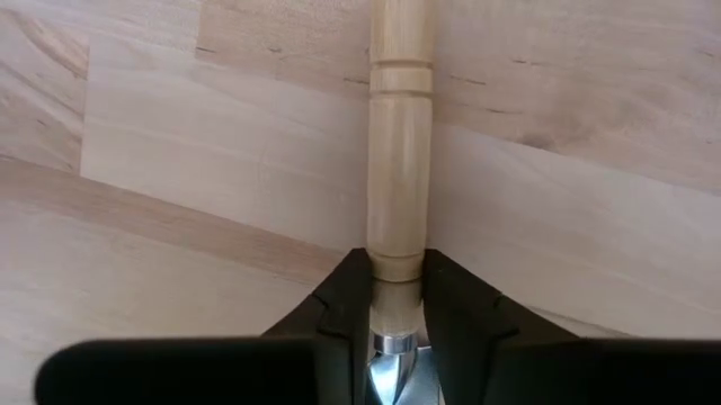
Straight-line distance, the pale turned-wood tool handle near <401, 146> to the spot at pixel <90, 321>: 131 millimetres.
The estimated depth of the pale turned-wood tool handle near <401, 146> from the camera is 91 millimetres.
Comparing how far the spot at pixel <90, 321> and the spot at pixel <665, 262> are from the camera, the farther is the spot at pixel <90, 321>.
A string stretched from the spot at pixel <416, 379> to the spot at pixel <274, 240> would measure 63 millimetres.
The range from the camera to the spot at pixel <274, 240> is 118 millimetres.
